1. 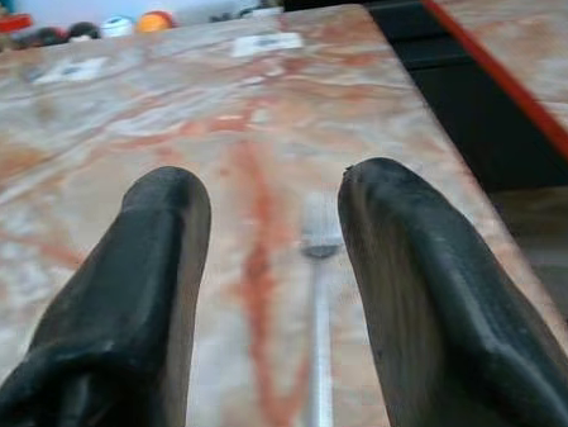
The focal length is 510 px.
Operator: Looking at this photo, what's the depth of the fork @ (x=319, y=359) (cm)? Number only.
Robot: 24.1
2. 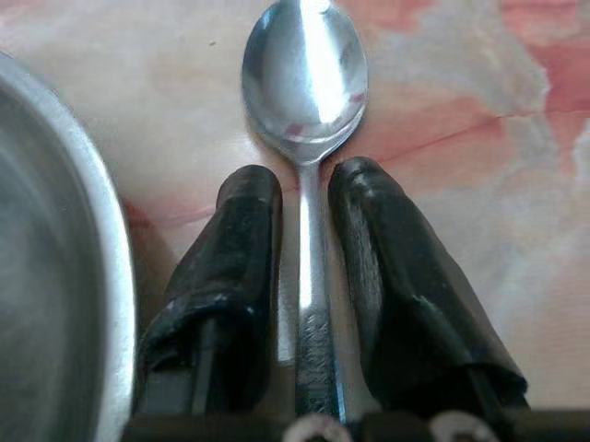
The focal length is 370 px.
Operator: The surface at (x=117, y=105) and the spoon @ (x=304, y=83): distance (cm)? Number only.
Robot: 6.3
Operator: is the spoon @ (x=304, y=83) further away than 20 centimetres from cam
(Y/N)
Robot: N.
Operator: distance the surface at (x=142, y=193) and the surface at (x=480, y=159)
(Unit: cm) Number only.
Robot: 10.3
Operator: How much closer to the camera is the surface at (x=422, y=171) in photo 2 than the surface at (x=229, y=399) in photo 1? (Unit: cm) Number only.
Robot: 11.5
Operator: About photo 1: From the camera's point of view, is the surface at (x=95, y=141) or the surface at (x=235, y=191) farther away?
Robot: surface at (x=95, y=141)
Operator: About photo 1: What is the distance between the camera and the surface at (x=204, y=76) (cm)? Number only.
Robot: 65.6
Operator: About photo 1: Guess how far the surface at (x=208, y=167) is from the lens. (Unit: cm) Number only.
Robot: 42.9
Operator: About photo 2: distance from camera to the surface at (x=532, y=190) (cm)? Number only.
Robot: 10.9
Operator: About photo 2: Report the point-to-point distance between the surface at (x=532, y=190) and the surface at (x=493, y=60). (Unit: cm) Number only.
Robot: 5.9
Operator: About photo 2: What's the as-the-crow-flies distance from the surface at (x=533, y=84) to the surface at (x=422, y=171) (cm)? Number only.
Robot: 6.2
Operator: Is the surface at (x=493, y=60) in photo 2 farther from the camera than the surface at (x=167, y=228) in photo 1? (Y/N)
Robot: Y.
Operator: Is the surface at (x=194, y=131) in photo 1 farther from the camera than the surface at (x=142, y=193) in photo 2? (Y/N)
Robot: Y.
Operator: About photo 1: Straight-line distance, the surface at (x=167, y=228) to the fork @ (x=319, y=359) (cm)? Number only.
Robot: 18.6
